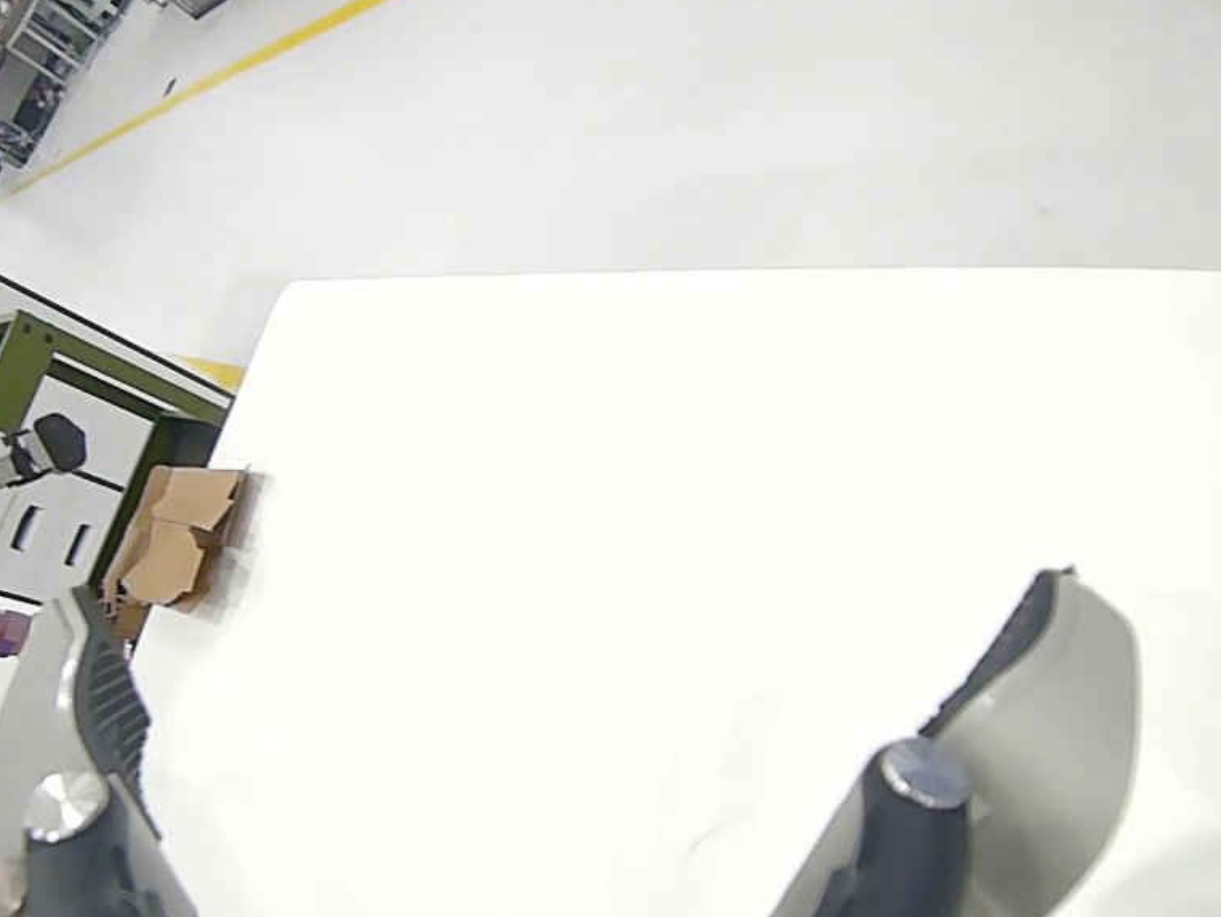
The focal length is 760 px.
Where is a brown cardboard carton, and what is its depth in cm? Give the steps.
Pixel: (172, 545)
Edge pixels: (150, 604), (195, 468)
Size in the image = sqrt((195 - 150)^2 + (604 - 468)^2) = 143 px
Actual size ≈ 14.4 cm
Distance from the camera = focal length * actual size / size in the image = 760 * 14.4 / 143 = 76.5 cm
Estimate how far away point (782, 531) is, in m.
0.38
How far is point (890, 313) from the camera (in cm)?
37.2
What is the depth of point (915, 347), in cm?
35.9
